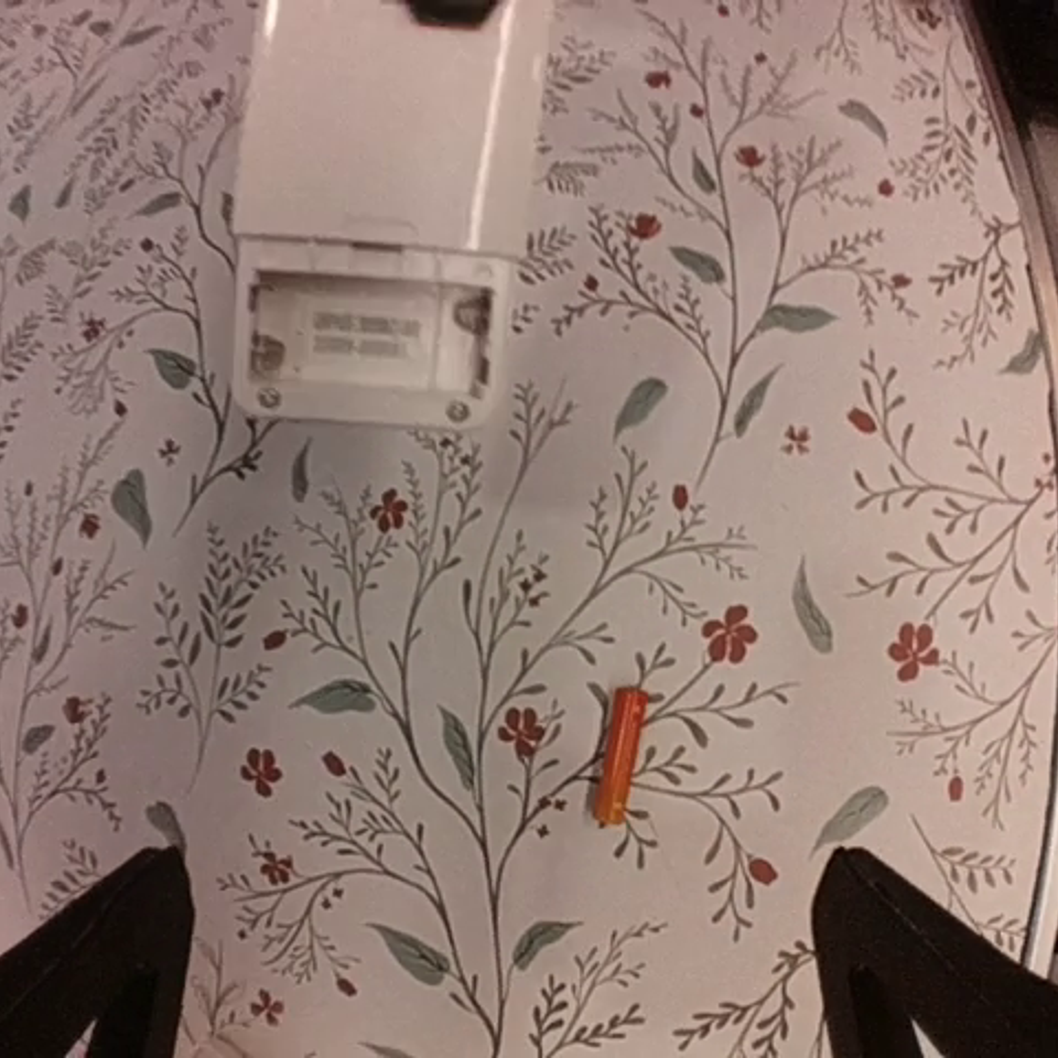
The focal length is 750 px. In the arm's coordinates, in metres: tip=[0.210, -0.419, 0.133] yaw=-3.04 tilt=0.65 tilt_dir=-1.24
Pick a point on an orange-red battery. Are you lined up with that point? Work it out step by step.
Orange-red battery: pixel (622, 748)
Where the gripper would land if it went straight down: (579, 766)
Gap right in the image ~ 0.014 m
Gap up in the image ~ 0.007 m
Image right, in the arm's axes = (cos(yaw), sin(yaw)) = (cos(-3.04), sin(-3.04)) = (-0.995, -0.101)
Image up, in the arm's axes = (-sin(yaw), cos(yaw)) = (0.101, -0.995)
Move = gap right * image right + gap up * image up = 0.014 * (-0.995, -0.101) + 0.007 * (0.101, -0.995) = (-0.013, -0.008) m
Goal = tip + move = (0.210, -0.419) + (-0.013, -0.008) = (0.197, -0.427) m
Distance to move = sqrt((-0.013)**2 + (-0.008)**2) = 0.015 m
Lined up (within 0.02 m)? 0.015 < 0.02, so yes
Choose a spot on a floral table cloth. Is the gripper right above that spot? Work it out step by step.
Floral table cloth: pixel (117, 616)
Where the gripper would land if it went straight down: (579, 766)
Gap right in the image ~ -0.183 m
Gap up in the image ~ 0.048 m
Image right, in the arm's axes = (cos(yaw), sin(yaw)) = (cos(-3.04), sin(-3.04)) = (-0.995, -0.101)
Image up, in the arm's axes = (-sin(yaw), cos(yaw)) = (0.101, -0.995)
Move = gap right * image right + gap up * image up = -0.183 * (-0.995, -0.101) + 0.048 * (0.101, -0.995) = (0.187, -0.029) m
Goal = tip + move = (0.210, -0.419) + (0.187, -0.029) = (0.397, -0.448) m
Distance to move = sqrt(0.187**2 + (-0.029)**2) = 0.189 m
Lined up (within 0.02 m)? 0.189 >= 0.02, so no
